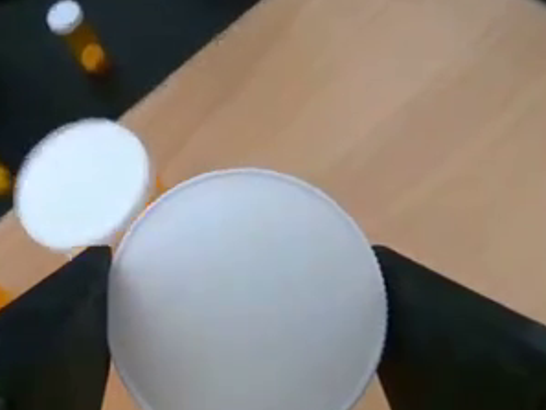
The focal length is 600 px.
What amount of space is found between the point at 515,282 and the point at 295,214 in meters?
0.13

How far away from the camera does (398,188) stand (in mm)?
228

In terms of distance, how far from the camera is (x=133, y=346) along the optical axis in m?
0.09

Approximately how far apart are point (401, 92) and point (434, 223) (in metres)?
0.06

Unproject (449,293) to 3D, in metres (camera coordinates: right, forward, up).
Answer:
(0.024, 0.087, -0.012)

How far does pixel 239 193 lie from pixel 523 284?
0.14m

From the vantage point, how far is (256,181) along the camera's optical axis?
0.324 feet

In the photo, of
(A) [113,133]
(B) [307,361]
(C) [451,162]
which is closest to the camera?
(B) [307,361]

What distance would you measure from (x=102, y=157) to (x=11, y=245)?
97mm

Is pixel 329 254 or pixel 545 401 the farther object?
pixel 329 254

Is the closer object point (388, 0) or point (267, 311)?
point (267, 311)

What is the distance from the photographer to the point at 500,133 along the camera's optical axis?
0.752 feet

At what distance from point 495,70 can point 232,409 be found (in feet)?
0.64

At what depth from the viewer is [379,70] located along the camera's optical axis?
0.824ft

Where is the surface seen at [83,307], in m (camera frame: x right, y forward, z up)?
(-0.025, 0.078, -0.014)

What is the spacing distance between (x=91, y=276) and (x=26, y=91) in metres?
0.45

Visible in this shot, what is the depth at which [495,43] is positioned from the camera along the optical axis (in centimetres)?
24.6

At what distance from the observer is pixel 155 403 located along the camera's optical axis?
0.301 feet

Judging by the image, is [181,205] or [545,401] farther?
[181,205]

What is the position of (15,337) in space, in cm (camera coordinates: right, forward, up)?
(-3.0, 6.7, -1.6)

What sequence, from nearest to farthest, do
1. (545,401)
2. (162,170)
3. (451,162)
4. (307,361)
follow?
1. (545,401)
2. (307,361)
3. (451,162)
4. (162,170)

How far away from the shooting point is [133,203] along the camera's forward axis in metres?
0.17

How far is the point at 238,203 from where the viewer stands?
0.321 ft
